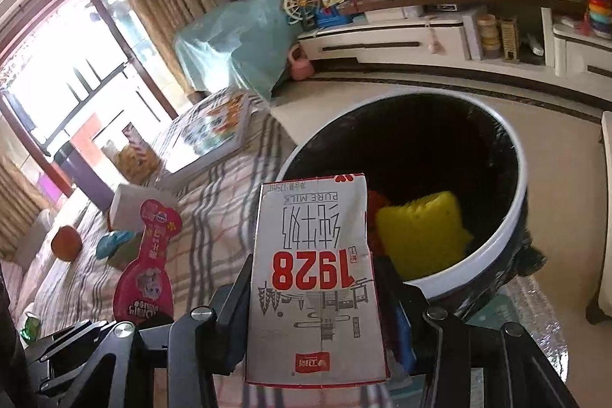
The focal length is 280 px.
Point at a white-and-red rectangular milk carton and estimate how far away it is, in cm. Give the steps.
Pixel: (317, 281)
Edges: (250, 292), (375, 277)
Size in pixels = √((375 − 250)² + (292 − 277)²) = 126 px
Physical size ≈ 4.4 cm
Distance = focal length × physical size ÷ size in pixels = 280 × 4.4 ÷ 126 = 9.8 cm
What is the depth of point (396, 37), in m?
1.18
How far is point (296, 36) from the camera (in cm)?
169.6
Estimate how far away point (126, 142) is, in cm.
45.3
